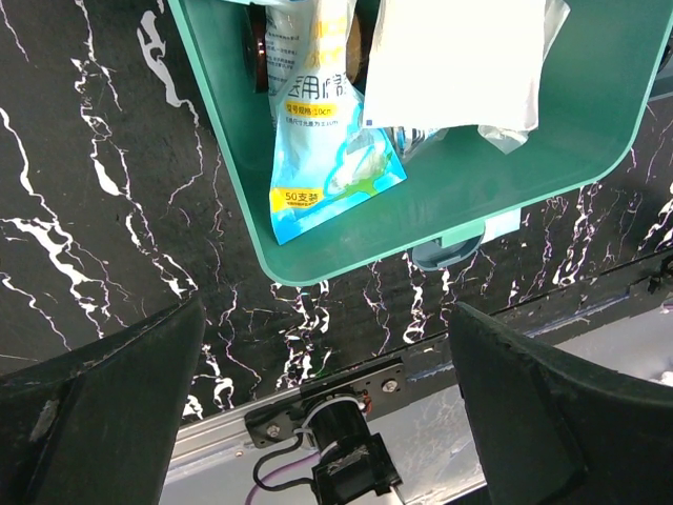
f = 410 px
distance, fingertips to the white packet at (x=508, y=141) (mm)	161
